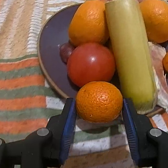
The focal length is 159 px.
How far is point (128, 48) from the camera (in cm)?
14.0
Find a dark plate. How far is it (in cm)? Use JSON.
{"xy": [51, 45], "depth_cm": 18.5}
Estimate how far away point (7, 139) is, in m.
0.120
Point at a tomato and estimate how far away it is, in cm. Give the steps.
Position in the image: (91, 65)
Opposite edges: (67, 68), (114, 58)
Size in pixels = √((114 − 67)² + (68 − 58)²) = 48 px
True size ≈ 4.5 cm
Distance = focal length × true size ÷ size in pixels = 159 × 4.5 ÷ 48 = 14.9 cm
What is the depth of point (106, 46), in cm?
16.8
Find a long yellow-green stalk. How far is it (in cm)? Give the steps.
Position in the image: (130, 55)
Opposite edges: (115, 59), (149, 52)
Size in pixels = √((149 − 115)² + (59 − 52)²) = 35 px
True size ≈ 3.2 cm
Distance = focal length × true size ÷ size in pixels = 159 × 3.2 ÷ 35 = 14.5 cm
